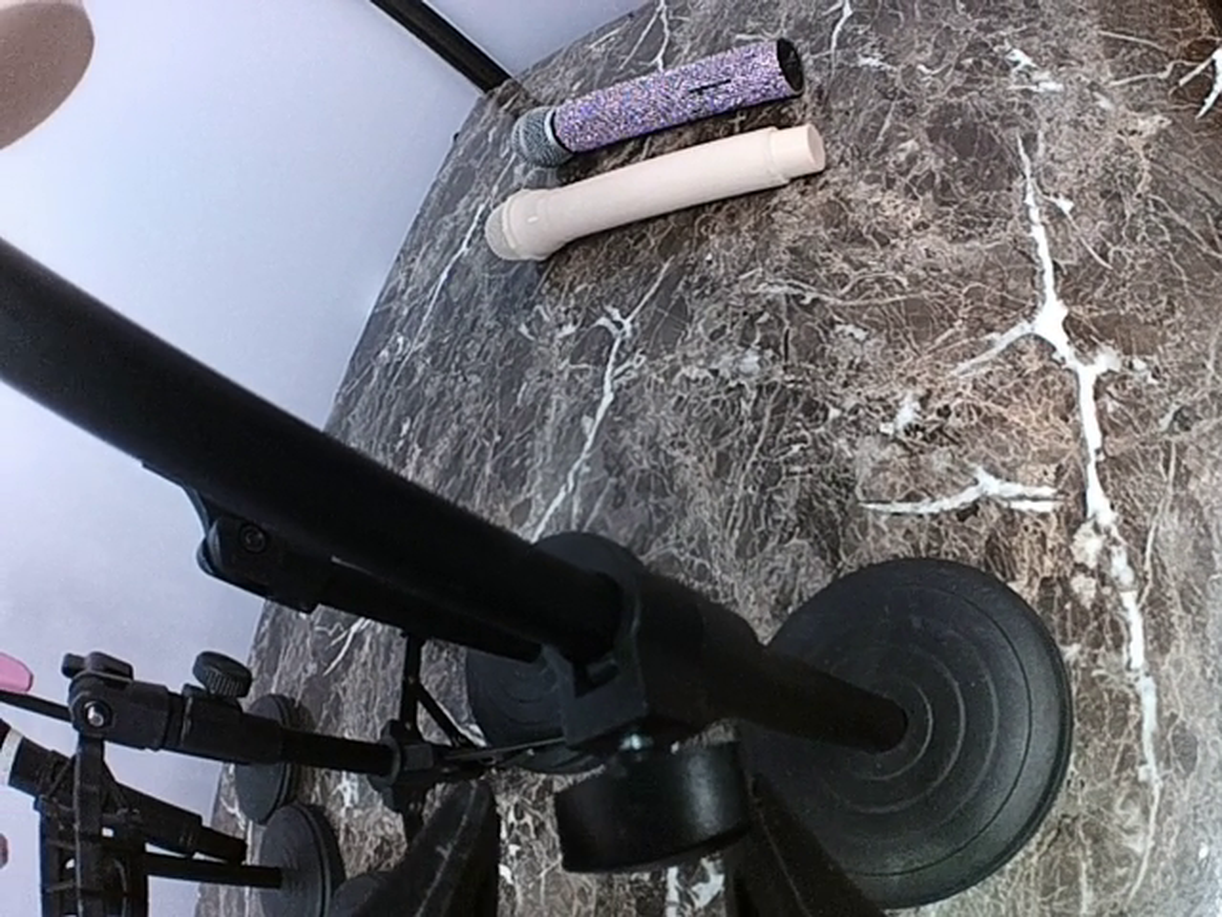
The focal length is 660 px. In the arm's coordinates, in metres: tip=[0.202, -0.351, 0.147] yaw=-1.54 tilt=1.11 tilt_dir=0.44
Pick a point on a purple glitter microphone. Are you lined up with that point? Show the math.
Purple glitter microphone: pixel (753, 75)
Going straight down, the gripper lands at: (611, 808)
Offset right in the image ≈ 0.035 m
Offset up in the image ≈ 0.352 m
Image right, in the arm's axes = (cos(yaw), sin(yaw)) = (cos(-1.54), sin(-1.54)) = (0.031, -1.000)
Image up, in the arm's axes = (-sin(yaw), cos(yaw)) = (1.000, 0.031)
Move = offset right · image right + offset up · image up = 0.035 · (0.031, -1.000) + 0.352 · (1.000, 0.031) = (0.353, -0.024) m
Goal = tip + move = (0.202, -0.351) + (0.353, -0.024) = (0.555, -0.375) m
Length of the move = √(0.353² + (-0.024)²) = 0.354 m
Lined up (within 0.02 m)? 0.354 ≥ 0.02, so no
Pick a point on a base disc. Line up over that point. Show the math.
Base disc: pixel (927, 816)
Going straight down, the gripper lands at: (611, 808)
Offset right in the image ≈ 0.021 m
Offset up in the image ≈ -0.011 m
Image right, in the arm's axes = (cos(yaw), sin(yaw)) = (cos(-1.54), sin(-1.54)) = (0.031, -1.000)
Image up, in the arm's axes = (-sin(yaw), cos(yaw)) = (1.000, 0.031)
Move = offset right · image right + offset up · image up = 0.021 · (0.031, -1.000) + (-0.011) · (1.000, 0.031) = (-0.010, -0.021) m
Goal = tip + move = (0.202, -0.351) + (-0.010, -0.021) = (0.192, -0.372) m
Length of the move = √((-0.010)² + (-0.021)²) = 0.023 m
Already lined up (within 0.02 m)? 0.023 ≥ 0.02, so no
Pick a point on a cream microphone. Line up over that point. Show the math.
Cream microphone: pixel (531, 224)
Going straight down, the gripper lands at: (611, 808)
Offset right in the image ≈ -0.129 m
Offset up in the image ≈ 0.333 m
Image right, in the arm's axes = (cos(yaw), sin(yaw)) = (cos(-1.54), sin(-1.54)) = (0.031, -1.000)
Image up, in the arm's axes = (-sin(yaw), cos(yaw)) = (1.000, 0.031)
Move = offset right · image right + offset up · image up = -0.129 · (0.031, -1.000) + 0.333 · (1.000, 0.031) = (0.329, 0.139) m
Goal = tip + move = (0.202, -0.351) + (0.329, 0.139) = (0.531, -0.212) m
Length of the move = √(0.329² + 0.139²) = 0.357 m
Already lined up (within 0.02 m)? 0.357 ≥ 0.02, so no
